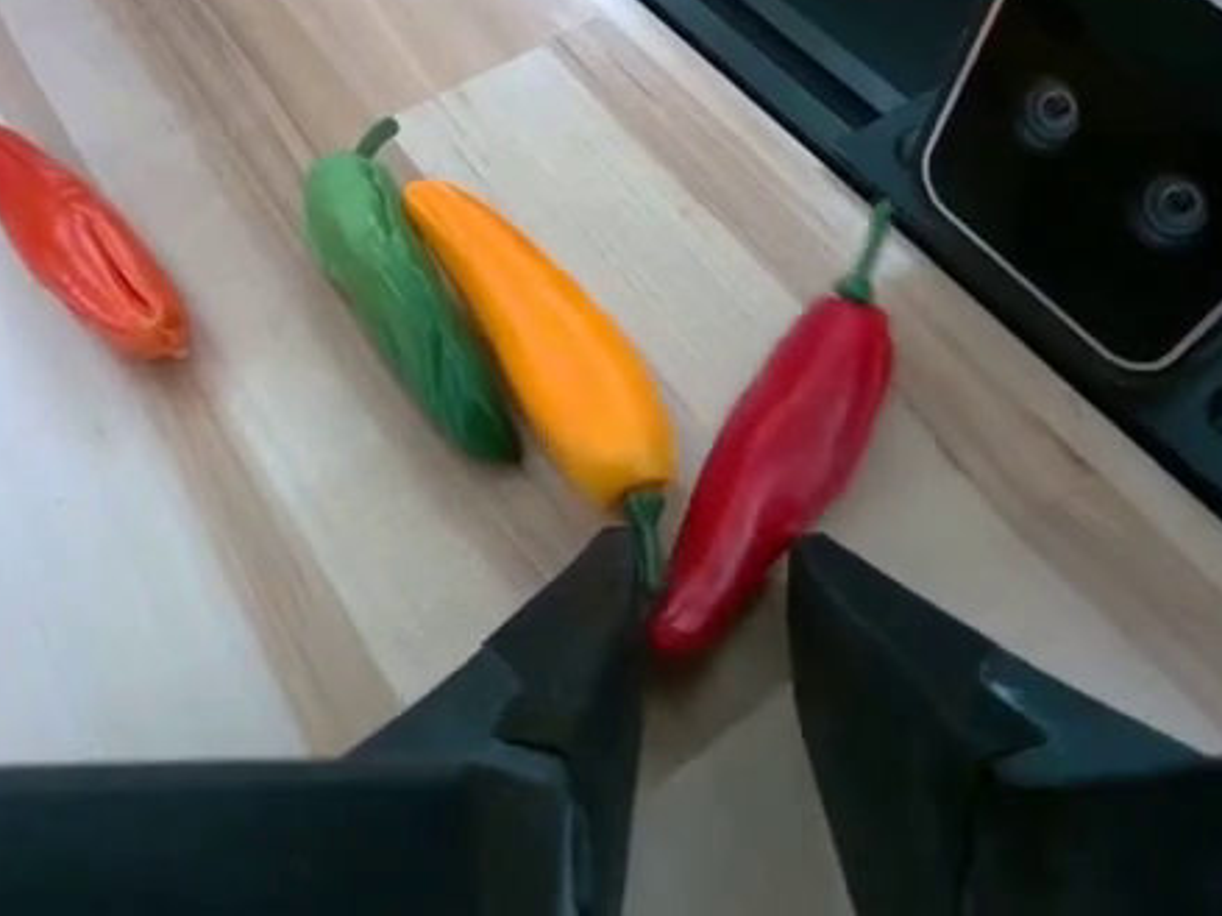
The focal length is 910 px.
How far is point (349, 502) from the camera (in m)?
0.118
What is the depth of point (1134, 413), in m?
0.121
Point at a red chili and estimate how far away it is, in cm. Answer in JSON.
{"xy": [780, 458], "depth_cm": 11.0}
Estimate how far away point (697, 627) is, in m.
0.101
